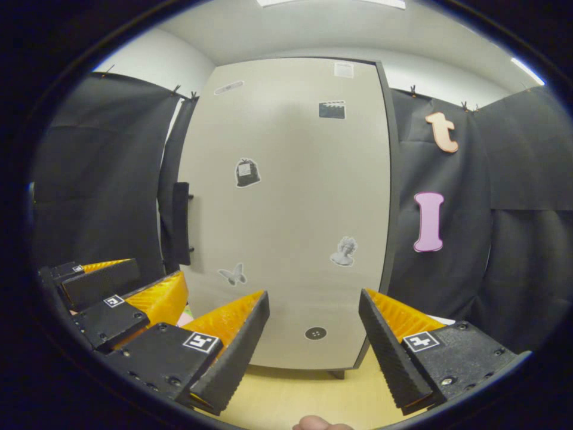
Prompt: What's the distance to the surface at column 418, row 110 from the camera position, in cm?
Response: 66.4 cm.

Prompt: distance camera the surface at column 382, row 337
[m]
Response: 0.076 m.

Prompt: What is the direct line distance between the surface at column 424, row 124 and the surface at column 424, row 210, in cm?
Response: 49.7 cm.

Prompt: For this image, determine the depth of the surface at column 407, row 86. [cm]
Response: 65.4 cm.

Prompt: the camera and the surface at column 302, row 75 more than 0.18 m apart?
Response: Yes.

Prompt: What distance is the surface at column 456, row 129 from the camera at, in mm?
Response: 609 mm.

